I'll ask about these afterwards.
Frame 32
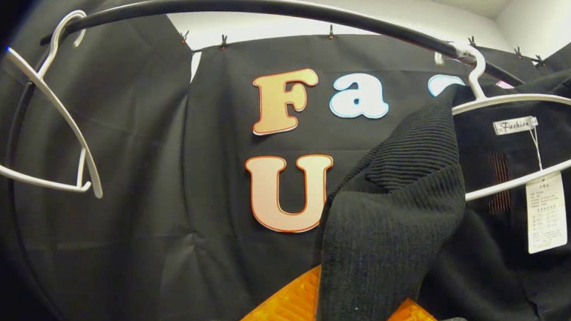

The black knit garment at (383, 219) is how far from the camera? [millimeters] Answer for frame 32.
97 mm.
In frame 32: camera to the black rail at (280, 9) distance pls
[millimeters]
179 mm.
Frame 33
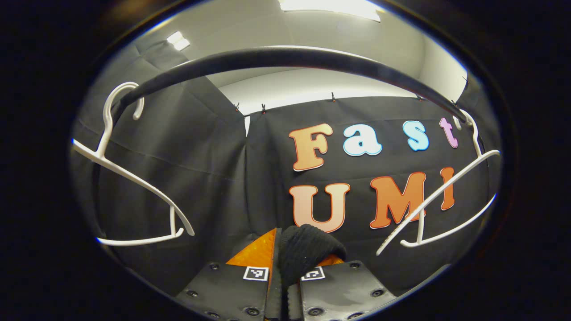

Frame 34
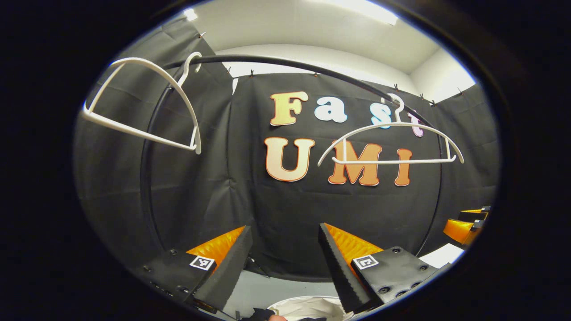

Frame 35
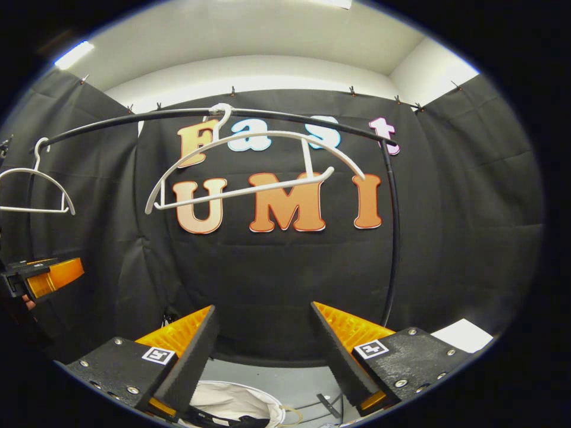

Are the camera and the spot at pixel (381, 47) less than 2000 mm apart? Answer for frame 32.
Yes.
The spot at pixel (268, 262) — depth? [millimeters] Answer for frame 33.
70 mm.
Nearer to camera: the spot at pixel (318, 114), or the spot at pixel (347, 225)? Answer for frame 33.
The spot at pixel (347, 225).
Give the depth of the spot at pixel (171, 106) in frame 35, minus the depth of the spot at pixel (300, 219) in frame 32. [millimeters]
204 mm.
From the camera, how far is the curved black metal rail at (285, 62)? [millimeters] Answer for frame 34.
207 mm.
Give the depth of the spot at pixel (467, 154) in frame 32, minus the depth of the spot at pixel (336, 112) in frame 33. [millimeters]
-721 mm.
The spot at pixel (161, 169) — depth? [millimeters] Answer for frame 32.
811 mm.
